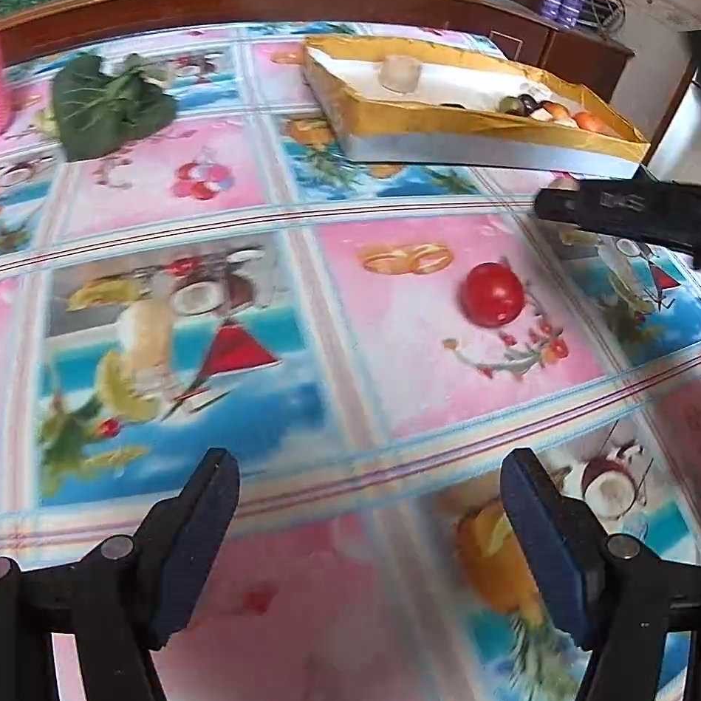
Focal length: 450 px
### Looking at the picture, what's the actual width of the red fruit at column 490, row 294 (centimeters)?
Maybe 3.1 cm.

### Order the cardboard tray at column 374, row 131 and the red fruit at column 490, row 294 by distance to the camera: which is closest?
The red fruit is closer.

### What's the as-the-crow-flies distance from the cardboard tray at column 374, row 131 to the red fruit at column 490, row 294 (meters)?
Somewhere around 0.137 m.

